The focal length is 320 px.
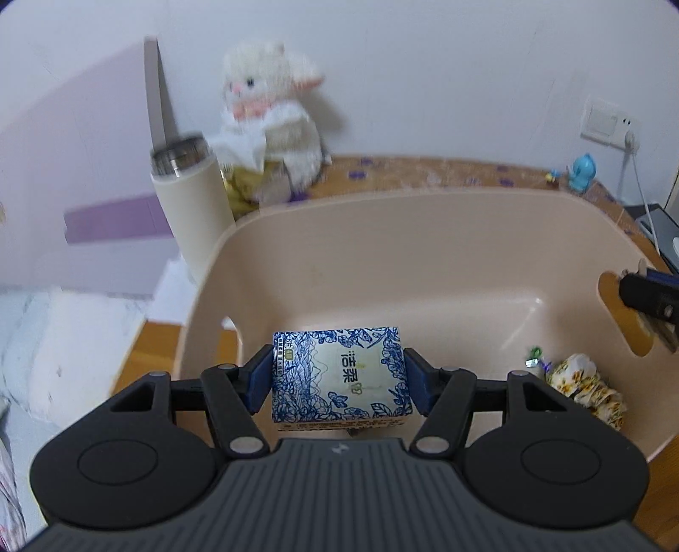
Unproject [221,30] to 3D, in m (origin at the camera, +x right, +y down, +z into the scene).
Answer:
(-0.197, -0.406, 0.378)

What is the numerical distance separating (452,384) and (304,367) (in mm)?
69

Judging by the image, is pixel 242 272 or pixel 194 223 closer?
pixel 242 272

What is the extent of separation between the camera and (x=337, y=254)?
23.6 centimetres

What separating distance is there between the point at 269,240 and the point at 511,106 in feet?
1.625

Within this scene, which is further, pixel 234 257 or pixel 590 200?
pixel 590 200

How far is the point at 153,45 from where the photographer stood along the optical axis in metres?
0.371

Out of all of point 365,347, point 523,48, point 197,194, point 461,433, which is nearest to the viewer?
point 461,433

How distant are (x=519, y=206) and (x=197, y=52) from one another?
0.542m

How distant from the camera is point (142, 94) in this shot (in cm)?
39.6

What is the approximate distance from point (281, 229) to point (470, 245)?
0.489 feet

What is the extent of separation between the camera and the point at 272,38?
394mm

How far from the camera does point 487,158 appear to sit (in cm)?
51.8

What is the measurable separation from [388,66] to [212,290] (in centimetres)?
45.2

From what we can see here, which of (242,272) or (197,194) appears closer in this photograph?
(242,272)

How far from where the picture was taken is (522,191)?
0.705 feet

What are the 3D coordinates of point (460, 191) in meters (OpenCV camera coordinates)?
(0.087, -0.061, 0.212)

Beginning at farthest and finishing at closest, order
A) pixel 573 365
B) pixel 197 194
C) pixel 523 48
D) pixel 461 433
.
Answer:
pixel 523 48, pixel 197 194, pixel 573 365, pixel 461 433

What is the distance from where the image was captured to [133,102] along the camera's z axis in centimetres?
40.2

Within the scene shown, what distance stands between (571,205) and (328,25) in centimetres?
42.7

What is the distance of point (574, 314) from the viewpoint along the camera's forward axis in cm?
23.2

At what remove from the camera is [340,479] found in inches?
1.98

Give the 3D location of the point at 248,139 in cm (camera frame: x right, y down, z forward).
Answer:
(-11.5, -17.0, 35.4)
